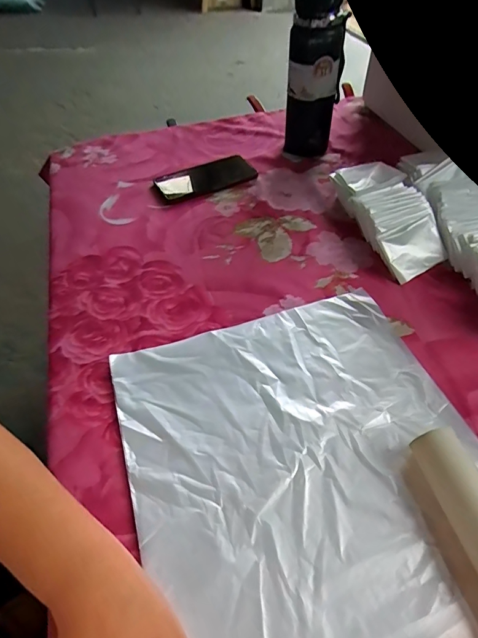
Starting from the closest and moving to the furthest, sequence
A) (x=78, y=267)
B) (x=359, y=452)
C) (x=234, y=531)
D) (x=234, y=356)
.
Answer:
(x=234, y=531) < (x=359, y=452) < (x=234, y=356) < (x=78, y=267)

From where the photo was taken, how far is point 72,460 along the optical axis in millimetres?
362

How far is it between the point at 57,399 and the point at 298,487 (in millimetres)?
258

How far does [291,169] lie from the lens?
643 mm

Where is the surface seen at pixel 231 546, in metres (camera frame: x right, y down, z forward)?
(-0.006, 0.180, 0.310)

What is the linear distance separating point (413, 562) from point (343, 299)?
0.878 feet

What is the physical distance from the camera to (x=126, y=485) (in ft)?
1.127

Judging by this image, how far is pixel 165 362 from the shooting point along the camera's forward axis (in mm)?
421

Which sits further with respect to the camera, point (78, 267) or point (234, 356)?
point (78, 267)

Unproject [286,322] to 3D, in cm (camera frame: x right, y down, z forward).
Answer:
(5.5, 0.4, 45.1)

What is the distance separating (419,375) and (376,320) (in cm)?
7.8

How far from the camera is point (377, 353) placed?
42.2cm

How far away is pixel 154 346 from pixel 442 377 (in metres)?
0.307

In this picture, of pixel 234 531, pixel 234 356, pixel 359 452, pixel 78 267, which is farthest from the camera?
pixel 78 267

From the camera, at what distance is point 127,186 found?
627 mm

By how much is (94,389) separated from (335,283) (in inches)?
12.14

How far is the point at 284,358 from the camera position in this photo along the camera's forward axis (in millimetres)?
423

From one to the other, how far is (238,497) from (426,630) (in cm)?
15.8

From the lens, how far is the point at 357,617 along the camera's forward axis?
0.278m

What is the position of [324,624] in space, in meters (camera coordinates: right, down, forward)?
(0.061, 0.216, 0.276)

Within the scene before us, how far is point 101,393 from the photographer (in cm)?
40.4

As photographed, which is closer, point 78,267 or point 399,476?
point 399,476
